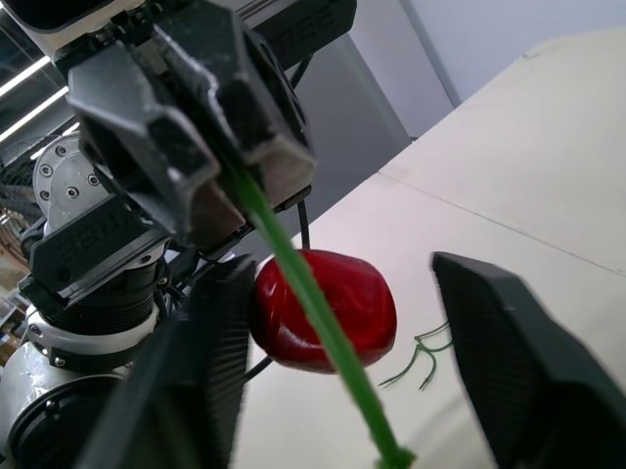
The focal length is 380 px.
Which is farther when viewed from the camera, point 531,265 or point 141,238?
point 531,265

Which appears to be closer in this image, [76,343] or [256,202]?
[256,202]

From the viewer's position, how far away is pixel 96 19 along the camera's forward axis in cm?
9.2

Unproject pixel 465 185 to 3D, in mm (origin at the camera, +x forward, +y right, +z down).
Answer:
(493, 195, -65)

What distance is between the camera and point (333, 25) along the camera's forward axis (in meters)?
0.115

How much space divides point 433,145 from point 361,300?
619mm

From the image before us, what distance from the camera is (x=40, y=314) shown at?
20.0 centimetres

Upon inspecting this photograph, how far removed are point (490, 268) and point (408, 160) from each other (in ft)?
2.014

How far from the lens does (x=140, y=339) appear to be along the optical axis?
229 mm

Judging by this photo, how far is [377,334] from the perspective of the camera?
8.1 cm

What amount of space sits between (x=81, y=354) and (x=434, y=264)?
7.81 inches

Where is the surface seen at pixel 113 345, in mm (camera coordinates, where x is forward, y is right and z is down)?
(214, -113, 62)

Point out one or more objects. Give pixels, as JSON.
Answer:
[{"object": "red cherry", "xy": [333, 302]}, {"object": "stem", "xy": [292, 268]}]

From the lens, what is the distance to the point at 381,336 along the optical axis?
8.2 centimetres

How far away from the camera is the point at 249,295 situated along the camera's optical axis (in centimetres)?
9.0

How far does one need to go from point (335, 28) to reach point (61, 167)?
113 millimetres

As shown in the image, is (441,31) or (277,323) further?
(441,31)

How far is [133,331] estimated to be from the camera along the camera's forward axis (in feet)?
0.725
